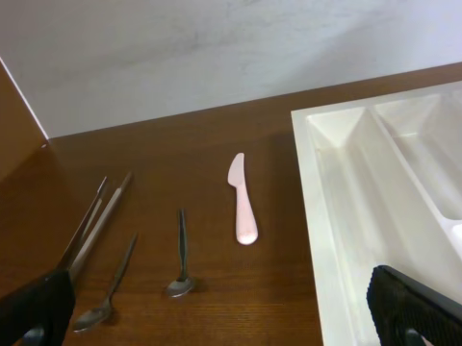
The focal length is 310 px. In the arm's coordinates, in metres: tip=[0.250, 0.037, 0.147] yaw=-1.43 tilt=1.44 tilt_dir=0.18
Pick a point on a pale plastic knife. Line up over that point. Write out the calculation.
Pale plastic knife: at (246, 232)
Where the gripper would land: below the image
Gap right in the image ≈ -0.011 m
Gap up in the image ≈ 0.169 m
Image right, in the arm's axes = (cos(yaw), sin(yaw)) = (cos(-1.43), sin(-1.43)) = (0.140, -0.990)
Image up, in the arm's axes = (-sin(yaw), cos(yaw)) = (0.990, 0.140)
Move = gap right × image right + gap up × image up = -0.011 × (0.140, -0.990) + 0.169 × (0.990, 0.140) = (0.166, 0.035) m
New position = tip + move = (0.250, 0.037) + (0.166, 0.035) = (0.416, 0.072) m
Distance to move = √(0.166² + 0.035²) = 0.170 m
Lined up before moving (within 0.02 m)? 0.170 ≥ 0.02, so no
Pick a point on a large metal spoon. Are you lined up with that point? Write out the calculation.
Large metal spoon: at (99, 313)
Where the gripper would land: below the image
Gap right in the image ≈ -0.153 m
Gap up in the image ≈ 0.102 m
Image right, in the arm's axes = (cos(yaw), sin(yaw)) = (cos(-1.43), sin(-1.43)) = (0.140, -0.990)
Image up, in the arm's axes = (-sin(yaw), cos(yaw)) = (0.990, 0.140)
Move = gap right × image right + gap up × image up = -0.153 × (0.140, -0.990) + 0.102 × (0.990, 0.140) = (0.080, 0.166) m
New position = tip + move = (0.250, 0.037) + (0.080, 0.166) = (0.330, 0.203) m
Distance to move = √(0.080² + 0.166²) = 0.184 m
Lined up (within 0.02 m)? 0.184 ≥ 0.02, so no
